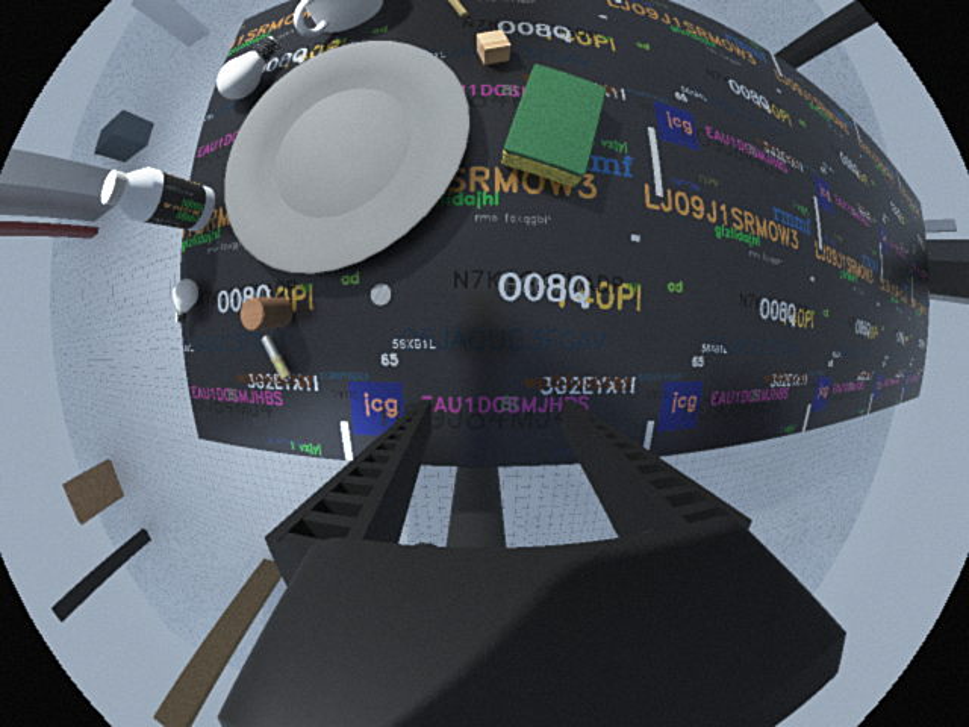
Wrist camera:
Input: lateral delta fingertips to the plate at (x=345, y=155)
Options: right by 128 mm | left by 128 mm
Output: left by 128 mm
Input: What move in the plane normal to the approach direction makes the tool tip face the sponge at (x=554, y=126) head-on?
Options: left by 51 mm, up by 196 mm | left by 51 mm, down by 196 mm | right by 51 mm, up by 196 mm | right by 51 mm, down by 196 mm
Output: right by 51 mm, up by 196 mm
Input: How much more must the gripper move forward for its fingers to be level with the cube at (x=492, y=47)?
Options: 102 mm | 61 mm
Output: 102 mm
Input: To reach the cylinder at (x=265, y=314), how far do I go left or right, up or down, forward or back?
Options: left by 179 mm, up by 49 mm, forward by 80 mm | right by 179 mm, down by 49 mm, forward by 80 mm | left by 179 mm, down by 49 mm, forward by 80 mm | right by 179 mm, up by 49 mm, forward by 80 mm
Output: left by 179 mm, up by 49 mm, forward by 80 mm
